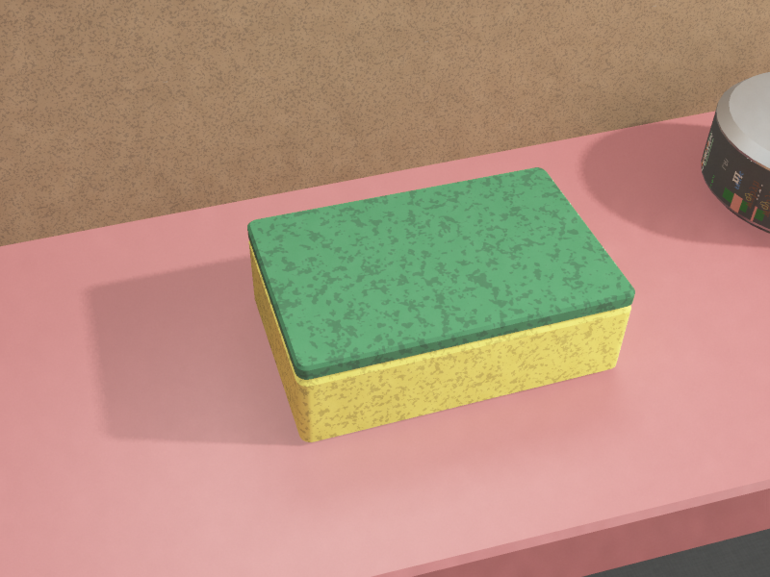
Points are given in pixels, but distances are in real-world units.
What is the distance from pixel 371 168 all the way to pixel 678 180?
13.3 centimetres

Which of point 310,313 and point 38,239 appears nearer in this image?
point 310,313

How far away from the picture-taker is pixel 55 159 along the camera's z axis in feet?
1.181

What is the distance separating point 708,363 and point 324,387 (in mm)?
140

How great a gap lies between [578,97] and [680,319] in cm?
12.1

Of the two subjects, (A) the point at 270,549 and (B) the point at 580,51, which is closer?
(A) the point at 270,549

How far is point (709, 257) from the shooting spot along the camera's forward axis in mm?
380

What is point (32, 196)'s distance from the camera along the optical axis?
14.46 inches

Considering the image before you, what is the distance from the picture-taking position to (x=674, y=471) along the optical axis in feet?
0.996

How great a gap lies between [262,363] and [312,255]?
0.044 m

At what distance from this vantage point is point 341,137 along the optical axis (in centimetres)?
39.7

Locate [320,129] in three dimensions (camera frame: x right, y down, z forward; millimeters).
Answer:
(-26, -65, 391)

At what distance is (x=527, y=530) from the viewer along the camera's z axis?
0.287 meters

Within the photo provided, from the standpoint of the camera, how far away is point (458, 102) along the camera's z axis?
40.5cm

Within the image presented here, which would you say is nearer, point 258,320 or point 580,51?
point 258,320

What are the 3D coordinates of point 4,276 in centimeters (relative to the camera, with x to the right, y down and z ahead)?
(-14.5, -0.5, 36.5)

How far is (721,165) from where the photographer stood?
15.51 inches
